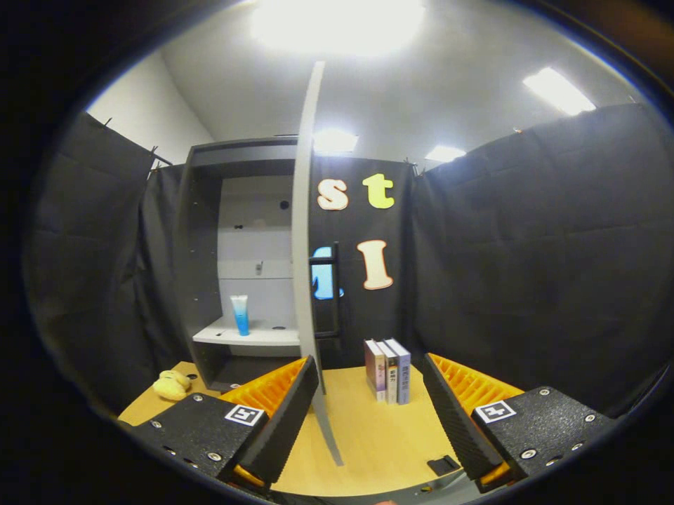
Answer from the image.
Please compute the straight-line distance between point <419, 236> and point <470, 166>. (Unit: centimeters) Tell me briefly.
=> Just about 59.6 centimetres.
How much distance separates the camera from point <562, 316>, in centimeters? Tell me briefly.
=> Around 51.9 centimetres.
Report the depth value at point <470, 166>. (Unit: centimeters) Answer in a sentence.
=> The depth is 105.4 centimetres.
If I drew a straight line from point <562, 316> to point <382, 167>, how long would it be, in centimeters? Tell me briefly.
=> About 154.6 centimetres.
